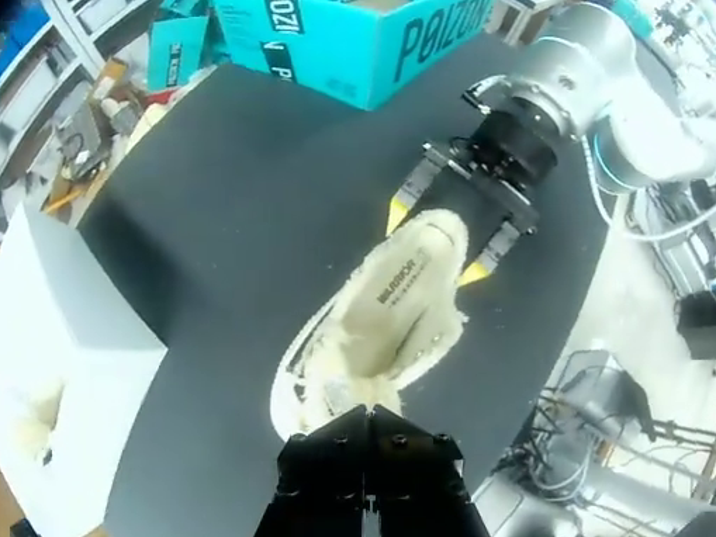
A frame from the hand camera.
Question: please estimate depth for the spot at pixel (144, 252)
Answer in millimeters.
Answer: Depth: 354 mm.

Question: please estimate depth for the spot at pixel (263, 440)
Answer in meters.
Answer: Roughly 0.269 m.

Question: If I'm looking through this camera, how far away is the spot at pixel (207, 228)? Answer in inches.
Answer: Roughly 14.6 in.

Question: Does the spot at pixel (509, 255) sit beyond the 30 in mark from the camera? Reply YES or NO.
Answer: NO

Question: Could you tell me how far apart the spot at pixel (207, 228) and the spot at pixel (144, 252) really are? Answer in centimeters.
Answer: It's about 11.0 cm.

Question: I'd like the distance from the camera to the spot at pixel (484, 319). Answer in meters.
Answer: Roughly 0.327 m.

